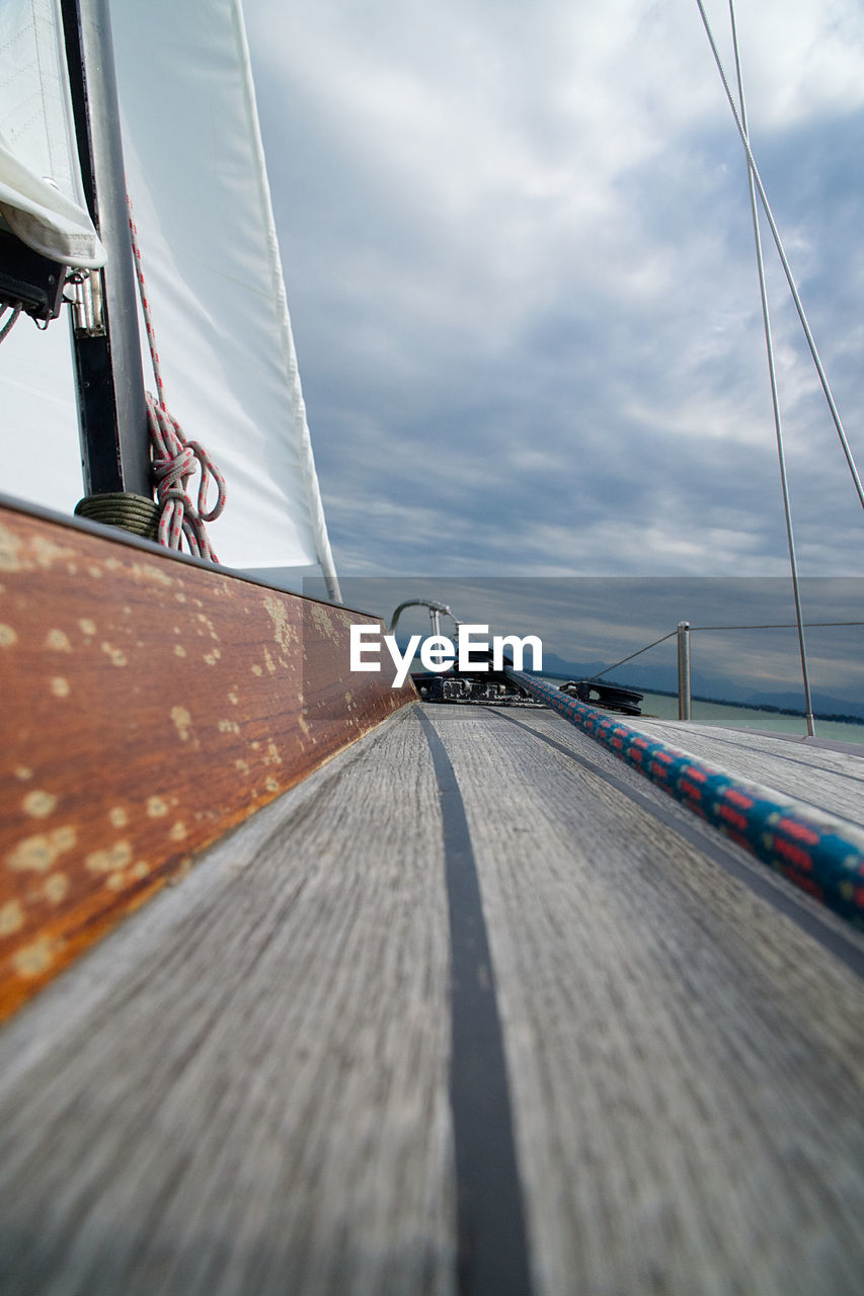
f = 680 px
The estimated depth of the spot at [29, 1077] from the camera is 38.4 cm.
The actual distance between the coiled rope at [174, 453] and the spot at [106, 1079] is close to 120.2 cm.
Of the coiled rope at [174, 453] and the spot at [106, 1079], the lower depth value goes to the spot at [106, 1079].
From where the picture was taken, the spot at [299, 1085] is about 38.6 cm away.
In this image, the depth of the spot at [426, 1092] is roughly 38.4 cm.
